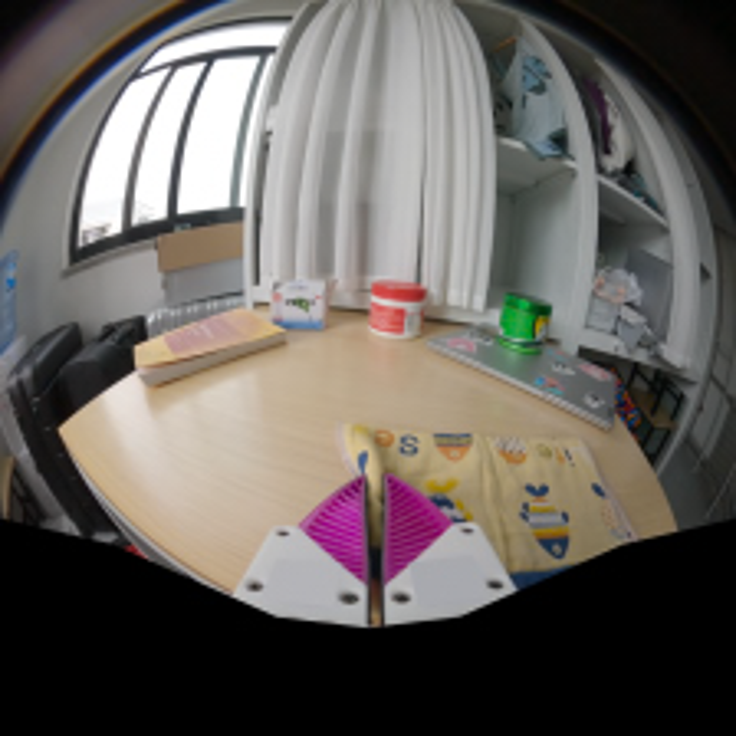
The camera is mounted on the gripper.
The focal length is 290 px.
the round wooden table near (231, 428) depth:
249 mm.
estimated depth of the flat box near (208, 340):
392 mm.
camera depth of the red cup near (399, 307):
464 mm.
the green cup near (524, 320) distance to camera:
410 mm.
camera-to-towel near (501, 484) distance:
186 mm.
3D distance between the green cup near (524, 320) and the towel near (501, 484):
316 mm.
